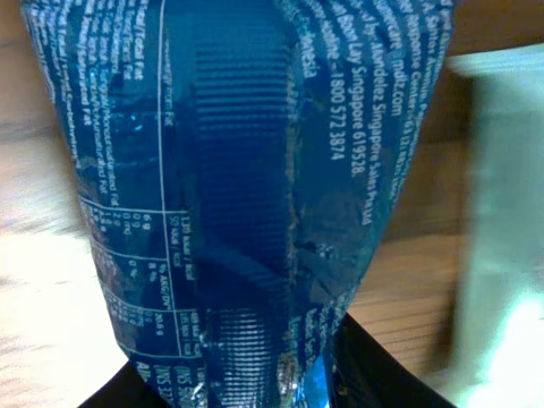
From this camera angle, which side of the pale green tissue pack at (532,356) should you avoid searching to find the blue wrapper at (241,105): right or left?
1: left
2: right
2
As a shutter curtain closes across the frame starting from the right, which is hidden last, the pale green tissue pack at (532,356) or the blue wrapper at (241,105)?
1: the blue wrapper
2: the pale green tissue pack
1
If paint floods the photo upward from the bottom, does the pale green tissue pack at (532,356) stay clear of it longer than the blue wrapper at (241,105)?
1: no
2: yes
1
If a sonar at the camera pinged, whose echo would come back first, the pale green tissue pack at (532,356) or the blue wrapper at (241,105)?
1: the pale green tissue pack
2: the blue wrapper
2
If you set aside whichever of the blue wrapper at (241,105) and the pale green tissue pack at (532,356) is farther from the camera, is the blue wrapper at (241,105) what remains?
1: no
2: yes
2
